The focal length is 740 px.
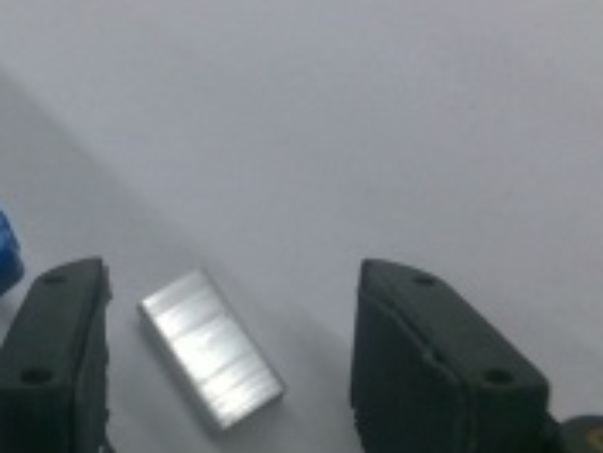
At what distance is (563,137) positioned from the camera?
14.8 cm

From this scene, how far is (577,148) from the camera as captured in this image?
0.147 metres

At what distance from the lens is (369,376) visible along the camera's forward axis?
0.091 m

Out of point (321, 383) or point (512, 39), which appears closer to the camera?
point (321, 383)

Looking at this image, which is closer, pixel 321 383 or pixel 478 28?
pixel 321 383

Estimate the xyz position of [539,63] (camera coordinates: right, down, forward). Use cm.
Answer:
(4.5, -3.1, 15.5)

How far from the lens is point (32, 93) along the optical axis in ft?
0.452

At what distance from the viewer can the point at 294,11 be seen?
15.3 centimetres

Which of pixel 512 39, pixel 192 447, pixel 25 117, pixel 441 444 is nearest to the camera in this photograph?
pixel 441 444

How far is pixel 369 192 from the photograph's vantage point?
5.43 inches

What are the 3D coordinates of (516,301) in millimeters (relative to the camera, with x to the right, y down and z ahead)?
(35, 13, 133)

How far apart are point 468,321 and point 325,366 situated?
0.143 feet

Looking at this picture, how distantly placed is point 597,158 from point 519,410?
0.087m

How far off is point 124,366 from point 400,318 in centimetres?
5.3

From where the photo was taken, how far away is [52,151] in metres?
0.133

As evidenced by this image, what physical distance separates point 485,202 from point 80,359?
89 millimetres

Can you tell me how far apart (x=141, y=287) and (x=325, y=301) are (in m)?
0.031

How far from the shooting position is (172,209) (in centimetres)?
13.1

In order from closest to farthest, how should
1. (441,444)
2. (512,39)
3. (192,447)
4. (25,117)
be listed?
(441,444) < (192,447) < (25,117) < (512,39)

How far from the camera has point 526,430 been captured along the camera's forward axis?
7.2 cm

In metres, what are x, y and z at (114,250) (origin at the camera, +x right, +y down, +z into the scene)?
(-0.033, 0.004, 0.126)

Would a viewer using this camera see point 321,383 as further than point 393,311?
Yes
